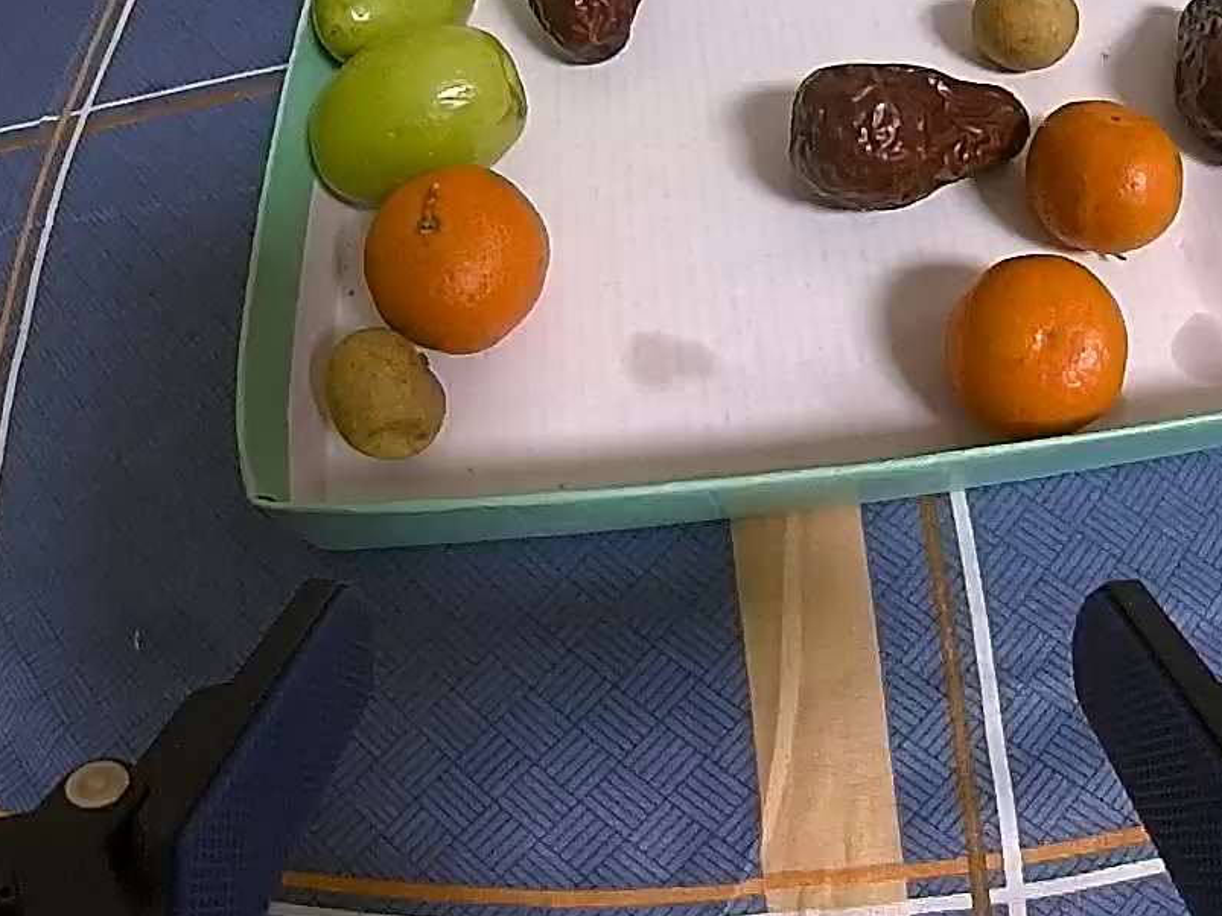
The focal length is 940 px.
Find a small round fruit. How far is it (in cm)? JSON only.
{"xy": [1038, 335], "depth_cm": 16.3}
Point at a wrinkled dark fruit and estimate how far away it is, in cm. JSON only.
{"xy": [877, 136], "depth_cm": 18.7}
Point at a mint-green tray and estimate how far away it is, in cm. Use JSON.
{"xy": [268, 335], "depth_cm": 17.9}
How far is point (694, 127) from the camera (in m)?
0.222
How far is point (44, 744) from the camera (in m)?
0.160
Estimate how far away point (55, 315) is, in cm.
21.3
